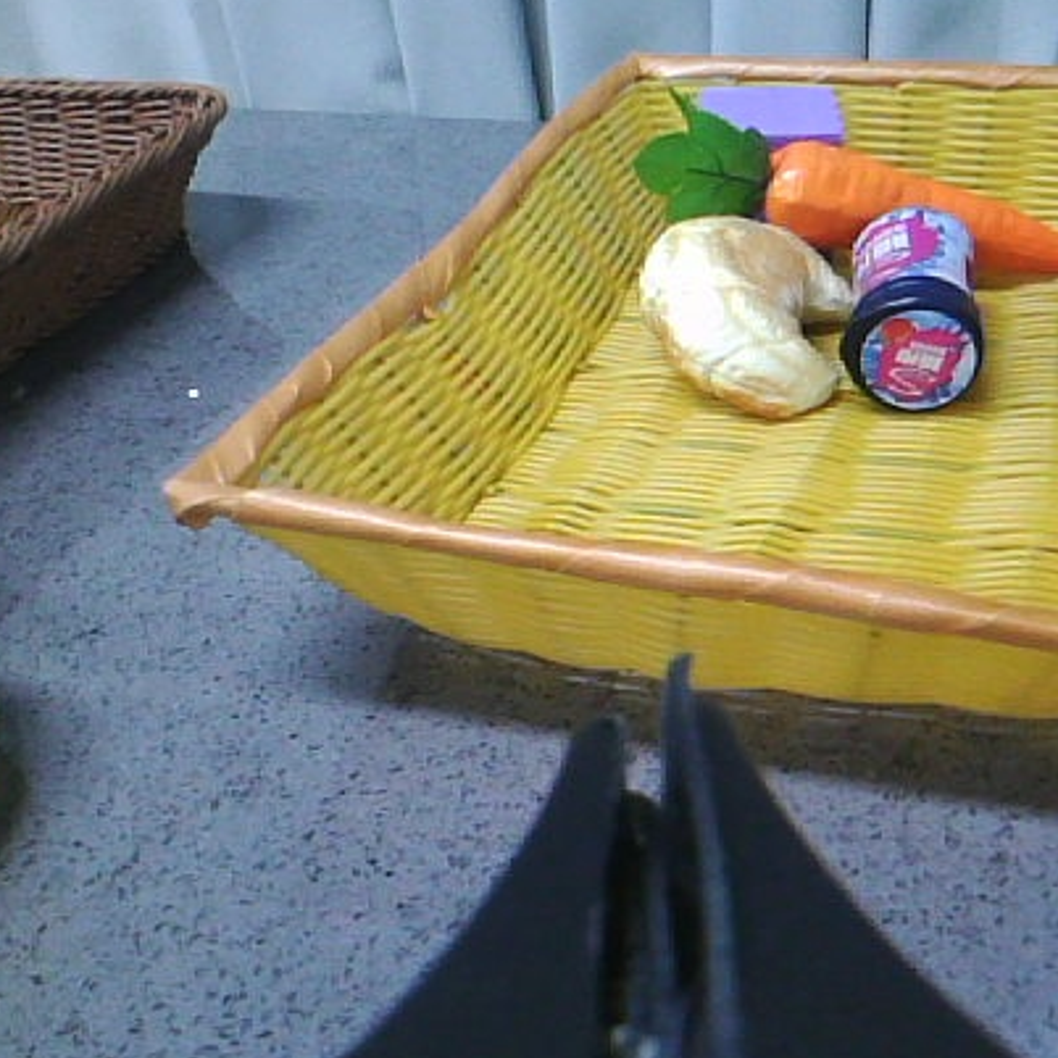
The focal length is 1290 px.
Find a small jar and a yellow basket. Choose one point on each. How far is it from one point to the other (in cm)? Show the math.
Small jar: pixel (911, 348), depth ≈ 45.1 cm
Yellow basket: pixel (490, 459), depth ≈ 44.2 cm
Gap in the image plane ≈ 15.1 cm
Depth gap = 45.1 - 44.2 = 0.9 cm
Straight-line distance = √(gap in the image plane² + depth gap²) = √(15.1² + 0.9²) = 15.1 cm
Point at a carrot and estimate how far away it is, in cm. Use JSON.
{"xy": [830, 190], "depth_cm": 51.1}
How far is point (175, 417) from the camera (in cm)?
51.1
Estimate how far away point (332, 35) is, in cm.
79.3
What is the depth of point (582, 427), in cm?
47.2
